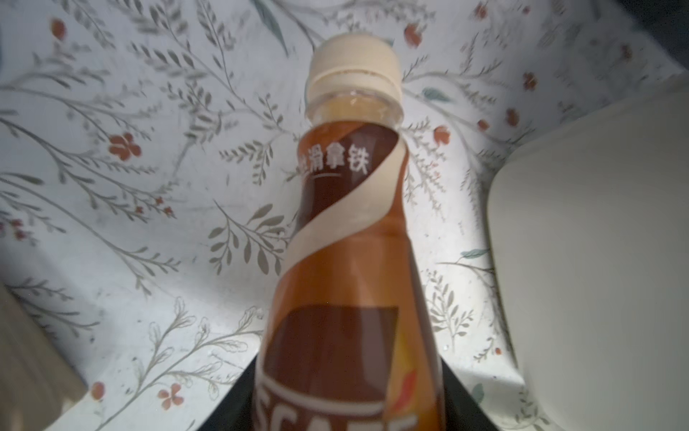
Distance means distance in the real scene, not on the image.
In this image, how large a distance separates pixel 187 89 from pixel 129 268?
0.098m

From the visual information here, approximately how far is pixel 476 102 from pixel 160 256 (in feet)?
0.792

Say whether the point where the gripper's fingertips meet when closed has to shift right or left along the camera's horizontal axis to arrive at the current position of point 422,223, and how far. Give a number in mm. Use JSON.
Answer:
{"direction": "right", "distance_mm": 57}

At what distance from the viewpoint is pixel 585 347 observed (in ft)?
0.406

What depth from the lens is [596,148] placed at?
0.113m

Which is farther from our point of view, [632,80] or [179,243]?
[632,80]

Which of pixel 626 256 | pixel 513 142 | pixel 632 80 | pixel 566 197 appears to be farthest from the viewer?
pixel 632 80

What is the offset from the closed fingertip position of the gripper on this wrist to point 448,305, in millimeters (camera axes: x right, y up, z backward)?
(77, -11, -83)

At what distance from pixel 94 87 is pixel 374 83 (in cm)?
15.5

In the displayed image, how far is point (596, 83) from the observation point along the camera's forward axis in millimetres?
238

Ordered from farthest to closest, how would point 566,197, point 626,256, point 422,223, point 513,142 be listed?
point 513,142 → point 422,223 → point 566,197 → point 626,256

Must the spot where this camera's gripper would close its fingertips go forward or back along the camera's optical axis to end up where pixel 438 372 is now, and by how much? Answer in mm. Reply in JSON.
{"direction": "back", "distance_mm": 30}

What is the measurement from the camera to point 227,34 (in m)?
0.148

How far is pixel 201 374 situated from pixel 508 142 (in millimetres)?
266

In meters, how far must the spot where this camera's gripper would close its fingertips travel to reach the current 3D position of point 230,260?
0.085

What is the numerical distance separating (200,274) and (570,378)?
215 millimetres

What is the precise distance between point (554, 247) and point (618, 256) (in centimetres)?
2.7

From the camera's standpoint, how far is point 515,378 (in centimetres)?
19.0

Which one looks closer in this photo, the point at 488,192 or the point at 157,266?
the point at 157,266

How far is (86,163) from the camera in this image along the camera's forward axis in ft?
0.411

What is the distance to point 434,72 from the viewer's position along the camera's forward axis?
7.38 inches

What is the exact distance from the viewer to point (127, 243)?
128mm

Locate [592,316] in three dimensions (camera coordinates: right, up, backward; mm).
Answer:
(121, -46, -118)

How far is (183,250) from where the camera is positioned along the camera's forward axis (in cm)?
13.5

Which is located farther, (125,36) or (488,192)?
(488,192)

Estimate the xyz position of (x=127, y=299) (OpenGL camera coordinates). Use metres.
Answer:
(-0.114, -0.041, -0.126)

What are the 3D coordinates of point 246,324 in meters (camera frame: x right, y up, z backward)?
(-0.057, -0.059, -0.141)
